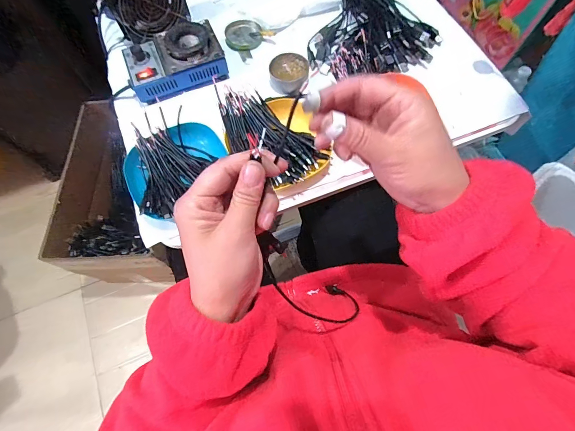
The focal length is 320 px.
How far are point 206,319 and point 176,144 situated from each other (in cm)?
31.3

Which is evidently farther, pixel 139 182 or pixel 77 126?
pixel 77 126

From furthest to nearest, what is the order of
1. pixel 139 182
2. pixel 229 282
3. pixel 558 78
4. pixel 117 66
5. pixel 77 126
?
pixel 77 126
pixel 558 78
pixel 117 66
pixel 139 182
pixel 229 282

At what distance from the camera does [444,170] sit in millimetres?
238

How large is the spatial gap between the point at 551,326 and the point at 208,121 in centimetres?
44.5

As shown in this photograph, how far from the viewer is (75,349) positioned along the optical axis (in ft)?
3.212

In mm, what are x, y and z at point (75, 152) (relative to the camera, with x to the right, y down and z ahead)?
(-541, -161, 825)

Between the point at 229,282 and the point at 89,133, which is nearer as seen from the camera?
the point at 229,282

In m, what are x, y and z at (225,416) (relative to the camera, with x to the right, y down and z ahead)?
(-0.052, 0.168, 0.271)

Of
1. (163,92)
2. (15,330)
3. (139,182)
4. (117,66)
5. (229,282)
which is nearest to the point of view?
(229,282)

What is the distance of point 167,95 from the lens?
0.511m

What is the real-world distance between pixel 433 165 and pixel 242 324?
185 mm

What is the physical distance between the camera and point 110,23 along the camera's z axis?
0.591m

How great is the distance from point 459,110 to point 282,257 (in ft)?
1.962

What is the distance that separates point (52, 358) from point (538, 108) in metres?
1.422

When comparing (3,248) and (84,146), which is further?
(3,248)

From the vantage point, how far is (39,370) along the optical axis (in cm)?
90.9

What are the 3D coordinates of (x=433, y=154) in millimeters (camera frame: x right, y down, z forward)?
(105, -44, 233)

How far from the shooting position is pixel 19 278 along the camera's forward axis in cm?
99.6

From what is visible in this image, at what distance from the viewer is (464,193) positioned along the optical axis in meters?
0.241

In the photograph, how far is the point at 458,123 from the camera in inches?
21.40

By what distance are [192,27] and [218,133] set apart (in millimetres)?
187

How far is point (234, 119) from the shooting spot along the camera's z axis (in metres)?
0.462
